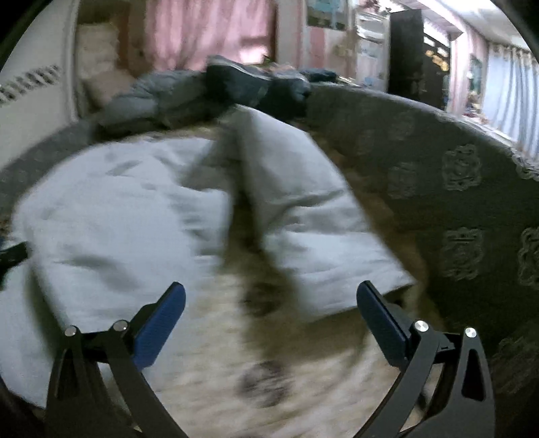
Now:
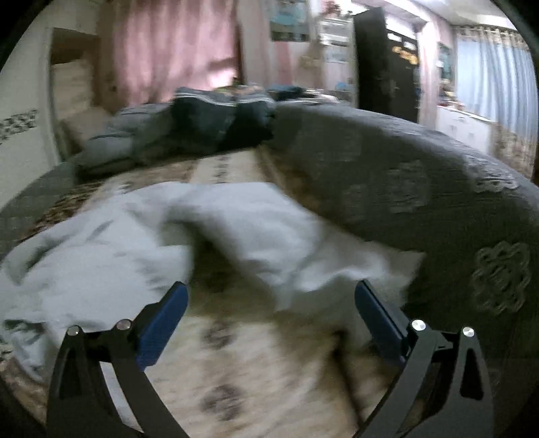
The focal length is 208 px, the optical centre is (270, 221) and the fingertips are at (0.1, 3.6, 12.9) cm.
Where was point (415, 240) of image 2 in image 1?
[468, 217]
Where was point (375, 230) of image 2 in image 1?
[426, 205]
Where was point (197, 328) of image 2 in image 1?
[233, 290]
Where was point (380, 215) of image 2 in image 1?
[433, 191]
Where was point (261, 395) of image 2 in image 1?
[314, 373]
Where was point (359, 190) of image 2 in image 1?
[410, 167]
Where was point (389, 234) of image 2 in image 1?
[442, 209]
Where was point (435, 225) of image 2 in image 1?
[487, 204]
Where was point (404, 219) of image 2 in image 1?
[457, 197]
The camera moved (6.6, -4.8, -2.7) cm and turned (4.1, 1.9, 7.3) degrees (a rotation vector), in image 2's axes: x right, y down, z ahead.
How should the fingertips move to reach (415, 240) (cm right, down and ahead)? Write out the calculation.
Same point in image 1: (468, 217)
Lens distortion: too large to triangulate
Depth by eye ≈ 20.9 cm
Right of the camera ≈ 17.8 cm
Down from the camera ≈ 2.3 cm
Offset = (right, down, depth) - fingertips = (17.8, 2.3, 20.9) - (0.1, 3.6, 12.9) = (17.7, -1.3, 8.0) cm
Is that point where the fingertips would close? no
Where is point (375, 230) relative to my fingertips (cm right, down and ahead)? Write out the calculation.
Same point in image 1: (426, 205)
Lens distortion: too large to triangulate
Depth by eye ≈ 28.8 cm
Right of the camera ≈ 15.9 cm
Down from the camera ≈ 1.4 cm
Offset = (right, down, depth) - fingertips = (15.9, 1.4, 28.8) - (0.1, 3.6, 12.9) = (15.8, -2.2, 15.9) cm
Is that point where the fingertips would close? no
